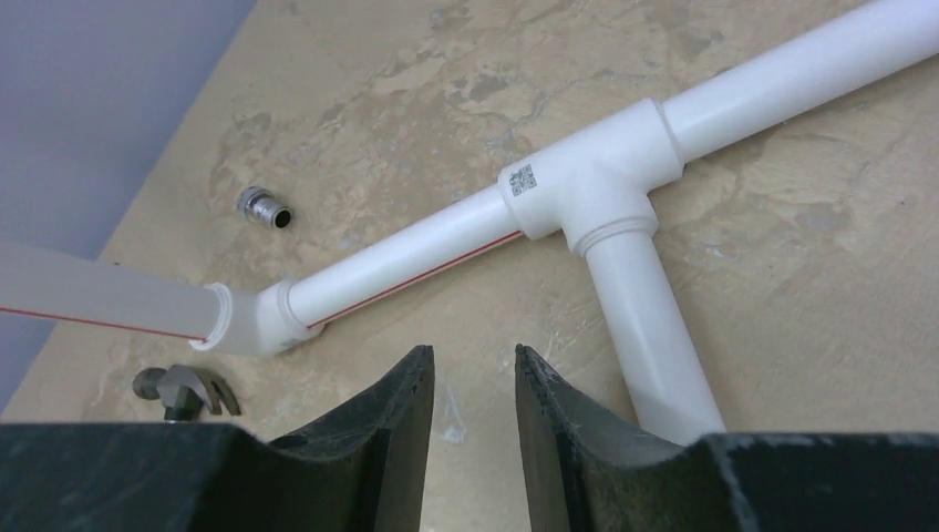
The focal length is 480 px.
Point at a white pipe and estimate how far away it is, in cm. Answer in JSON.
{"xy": [881, 38], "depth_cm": 15.6}
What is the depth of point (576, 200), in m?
0.182
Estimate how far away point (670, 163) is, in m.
0.179
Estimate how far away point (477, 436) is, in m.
0.205
